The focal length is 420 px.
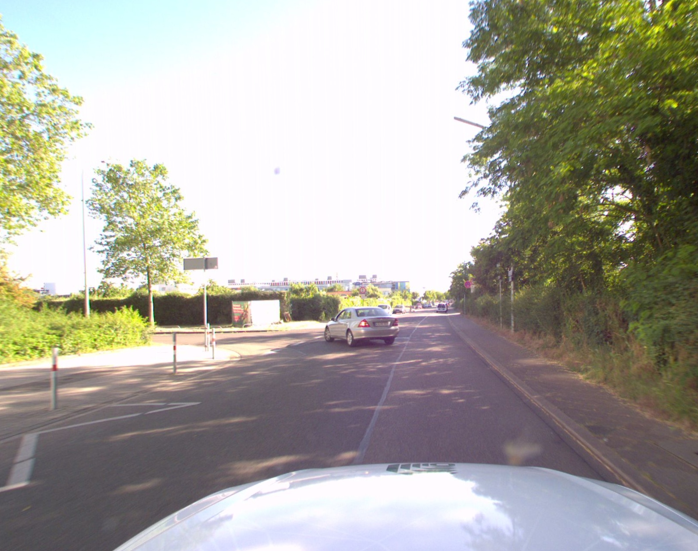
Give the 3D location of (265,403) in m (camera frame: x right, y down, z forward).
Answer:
(-1.23, 1.96, 6.64)

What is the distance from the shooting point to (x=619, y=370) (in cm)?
616

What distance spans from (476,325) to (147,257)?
21.6 metres

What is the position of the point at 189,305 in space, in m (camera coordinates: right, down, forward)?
(-13.08, 2.71, 38.35)

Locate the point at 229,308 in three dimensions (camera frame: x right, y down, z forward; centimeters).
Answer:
(-966, 287, 3735)

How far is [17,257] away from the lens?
65.7 ft

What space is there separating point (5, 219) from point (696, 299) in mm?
23575

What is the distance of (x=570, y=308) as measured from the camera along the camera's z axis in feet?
33.4

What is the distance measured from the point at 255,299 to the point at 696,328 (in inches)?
1268

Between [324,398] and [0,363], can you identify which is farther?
[0,363]

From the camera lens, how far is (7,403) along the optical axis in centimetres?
773

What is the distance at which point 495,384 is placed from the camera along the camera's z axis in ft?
23.5

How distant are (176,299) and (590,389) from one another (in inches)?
1454

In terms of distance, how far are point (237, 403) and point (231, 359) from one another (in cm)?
643

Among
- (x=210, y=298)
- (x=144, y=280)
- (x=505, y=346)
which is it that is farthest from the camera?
(x=210, y=298)

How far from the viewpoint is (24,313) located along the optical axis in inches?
666

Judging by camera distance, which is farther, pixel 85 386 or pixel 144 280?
pixel 144 280

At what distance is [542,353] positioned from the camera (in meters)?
10.2

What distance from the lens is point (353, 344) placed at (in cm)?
1491

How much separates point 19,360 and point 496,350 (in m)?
13.6

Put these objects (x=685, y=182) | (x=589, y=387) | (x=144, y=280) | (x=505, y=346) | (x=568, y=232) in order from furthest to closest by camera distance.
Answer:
(x=144, y=280)
(x=505, y=346)
(x=568, y=232)
(x=685, y=182)
(x=589, y=387)

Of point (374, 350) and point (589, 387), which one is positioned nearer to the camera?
point (589, 387)

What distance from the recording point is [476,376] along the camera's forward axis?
7.88 metres
